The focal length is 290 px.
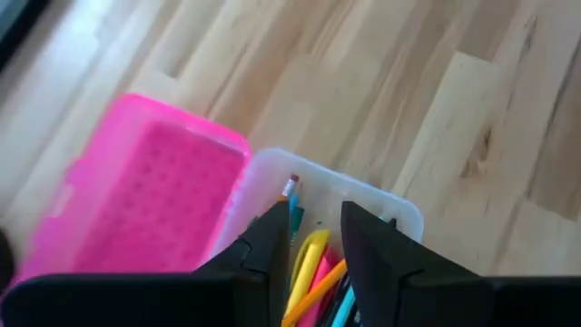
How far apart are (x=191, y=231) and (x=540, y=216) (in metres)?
0.284

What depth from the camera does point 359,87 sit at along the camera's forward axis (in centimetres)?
26.7

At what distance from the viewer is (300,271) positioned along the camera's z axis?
23.0cm

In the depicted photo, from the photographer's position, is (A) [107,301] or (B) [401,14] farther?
(B) [401,14]

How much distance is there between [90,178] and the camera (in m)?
0.278

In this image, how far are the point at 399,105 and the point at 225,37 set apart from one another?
182 mm

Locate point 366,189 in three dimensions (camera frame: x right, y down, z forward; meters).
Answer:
(0.062, 0.020, 0.248)

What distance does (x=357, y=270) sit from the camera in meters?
0.087

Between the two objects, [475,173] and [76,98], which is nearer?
[475,173]

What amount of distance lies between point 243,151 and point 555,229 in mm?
258

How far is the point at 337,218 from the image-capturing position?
9.61 inches

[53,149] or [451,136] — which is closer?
[451,136]

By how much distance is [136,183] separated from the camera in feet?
0.880

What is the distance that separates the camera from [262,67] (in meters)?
0.282

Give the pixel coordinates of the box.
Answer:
(363, 202)

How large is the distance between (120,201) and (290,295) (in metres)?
0.175

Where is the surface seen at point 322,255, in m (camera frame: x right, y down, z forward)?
(0.024, 0.071, 0.231)

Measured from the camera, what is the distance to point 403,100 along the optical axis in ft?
0.852
